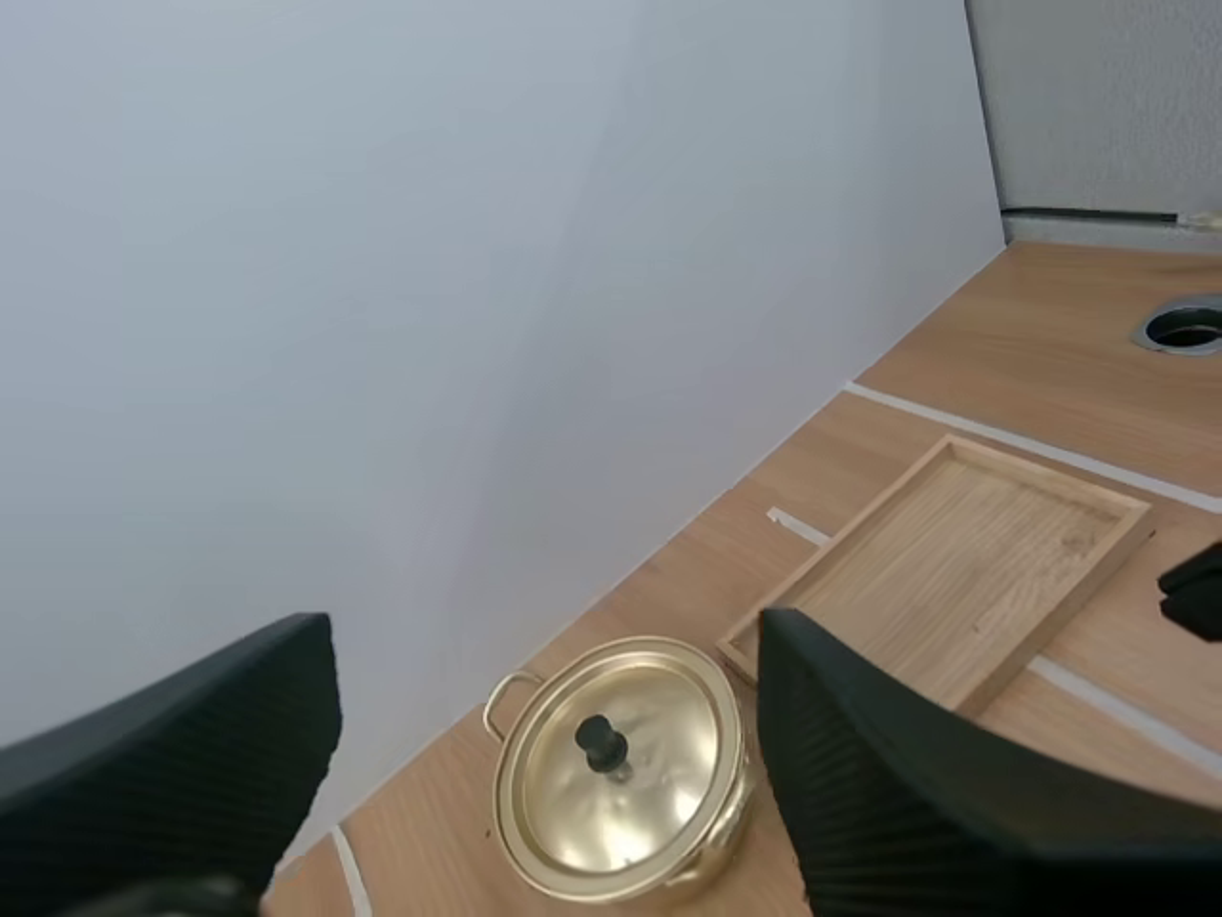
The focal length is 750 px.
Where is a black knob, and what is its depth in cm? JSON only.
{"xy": [604, 746], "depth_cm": 43.8}
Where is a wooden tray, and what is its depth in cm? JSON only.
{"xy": [957, 574], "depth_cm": 52.1}
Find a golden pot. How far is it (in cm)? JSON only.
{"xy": [625, 782], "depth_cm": 43.6}
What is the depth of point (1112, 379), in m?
0.601
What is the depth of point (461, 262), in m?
0.511
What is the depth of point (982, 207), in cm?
76.6
